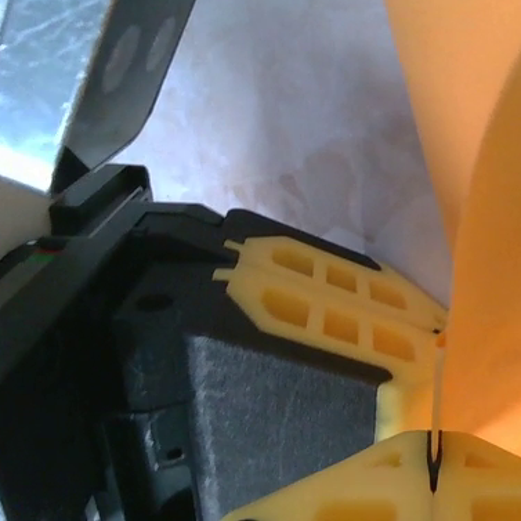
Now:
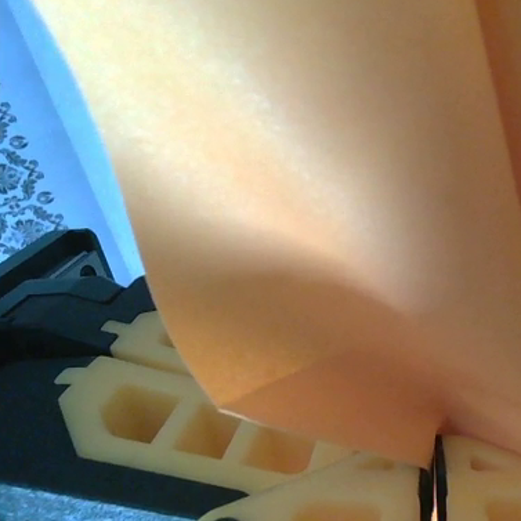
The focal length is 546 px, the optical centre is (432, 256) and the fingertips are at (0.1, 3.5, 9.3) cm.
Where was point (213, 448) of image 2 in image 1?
[349, 337]
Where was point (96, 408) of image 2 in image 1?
[256, 299]
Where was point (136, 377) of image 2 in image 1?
[276, 280]
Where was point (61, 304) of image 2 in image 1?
[183, 222]
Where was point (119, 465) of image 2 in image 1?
[291, 339]
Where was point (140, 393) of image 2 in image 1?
[282, 291]
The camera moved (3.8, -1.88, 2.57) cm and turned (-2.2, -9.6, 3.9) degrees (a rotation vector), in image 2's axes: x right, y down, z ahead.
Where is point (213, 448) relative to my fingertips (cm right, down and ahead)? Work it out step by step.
Same point in image 1: (349, 337)
Lens distortion: small
Without the rotation = (349, 337) rotated by (2.2, 9.6, -3.9) degrees = (446, 317)
Parallax in x = 446 - 213 = 233 px
Pixels from centre = 446 - 432 = 14 px
Depth = (focal length × move right - pixels from centre × move ahead) / parallax = (546 × 3.8 - 14 × 2.57) / 233 = (2074.8 - 35.98) / 233 = 2038.82 / 233 = 8.8 cm
Right of the camera = (x - centre x) × depth / focal length = (213 - 432) × 8.8 / 546 = -3.5 cm
Down from the camera = (y - centre y) × depth / focal length = (448 - 256) × 8.8 / 546 = 3.1 cm
Offset = (right, down, depth) - fingertips = (-3.5, 3.1, 8.8) - (0.1, 3.5, 9.3) = (-3.6, -0.4, -0.5) cm
Is that point where the fingertips would close? maybe
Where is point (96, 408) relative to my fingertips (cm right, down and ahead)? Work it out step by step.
Same point in image 1: (256, 299)
Lens distortion: small
Without the rotation = (256, 299) rotated by (2.2, 9.6, -3.9) degrees = (355, 285)
Parallax in x = 355 - 96 = 259 px
Pixels from centre = 355 - 432 = -77 px
Depth = (focal length × move right - pixels from centre × move ahead) / parallax = (546 × 3.8 - (-77) × 2.57) / 259 = (2074.8 - (-197.89)) / 259 = 2272.69 / 259 = 8.8 cm
Right of the camera = (x - centre x) × depth / focal length = (96 - 432) × 8.8 / 546 = -5.4 cm
Down from the camera = (y - centre y) × depth / focal length = (408 - 256) × 8.8 / 546 = 2.4 cm
Offset = (right, down, depth) - fingertips = (-5.4, 2.4, 8.8) - (0.1, 3.5, 9.3) = (-5.5, -1.1, -0.5) cm
Is that point where the fingertips would close? no
